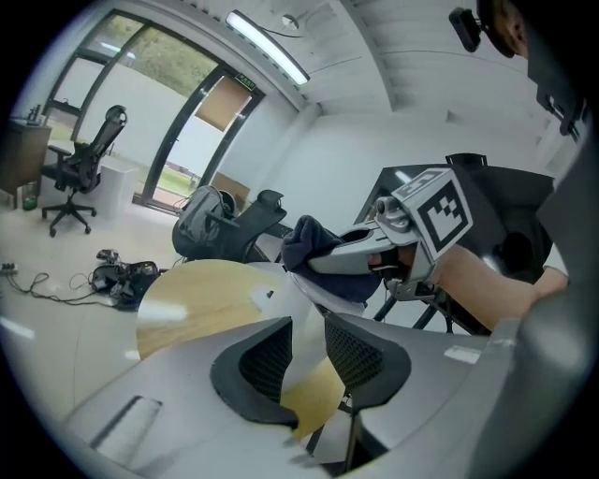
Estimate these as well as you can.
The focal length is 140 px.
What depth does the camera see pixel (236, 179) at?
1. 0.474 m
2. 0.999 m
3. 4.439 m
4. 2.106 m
4
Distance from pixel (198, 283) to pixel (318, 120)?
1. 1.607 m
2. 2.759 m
2
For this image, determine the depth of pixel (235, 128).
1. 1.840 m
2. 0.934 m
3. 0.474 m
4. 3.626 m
1
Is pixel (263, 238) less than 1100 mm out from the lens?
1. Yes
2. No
2
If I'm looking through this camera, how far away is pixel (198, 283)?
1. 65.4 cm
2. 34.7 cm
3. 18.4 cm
2
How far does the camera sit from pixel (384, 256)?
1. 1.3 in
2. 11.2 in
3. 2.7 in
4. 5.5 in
4
